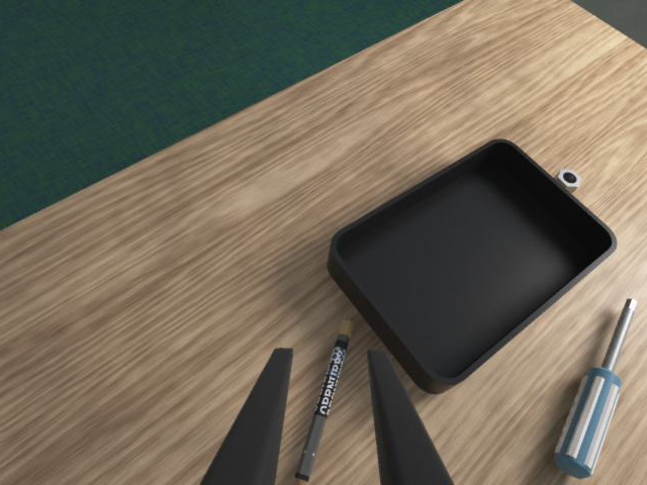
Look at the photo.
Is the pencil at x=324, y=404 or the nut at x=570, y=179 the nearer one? The pencil.
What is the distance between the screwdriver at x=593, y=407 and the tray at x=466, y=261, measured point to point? 13.0 cm.
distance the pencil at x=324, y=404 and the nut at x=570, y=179 30.1 cm.
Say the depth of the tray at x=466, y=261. 35.1 cm.
